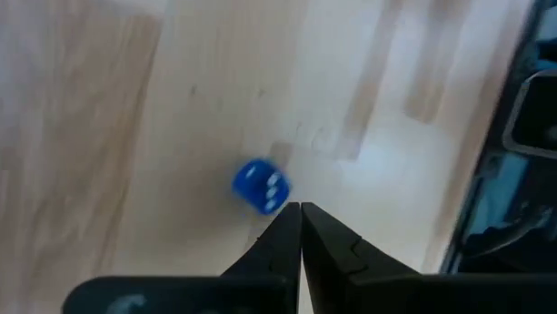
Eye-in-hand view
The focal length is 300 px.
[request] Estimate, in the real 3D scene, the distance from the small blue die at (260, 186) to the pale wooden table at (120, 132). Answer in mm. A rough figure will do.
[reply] 47
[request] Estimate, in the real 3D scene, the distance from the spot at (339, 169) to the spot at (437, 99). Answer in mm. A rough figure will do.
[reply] 66
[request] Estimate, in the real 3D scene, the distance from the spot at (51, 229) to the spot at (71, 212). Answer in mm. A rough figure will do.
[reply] 7
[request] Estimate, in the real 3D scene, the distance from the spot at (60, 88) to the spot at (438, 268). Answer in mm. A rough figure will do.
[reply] 209
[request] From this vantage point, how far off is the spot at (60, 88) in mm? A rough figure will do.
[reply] 73
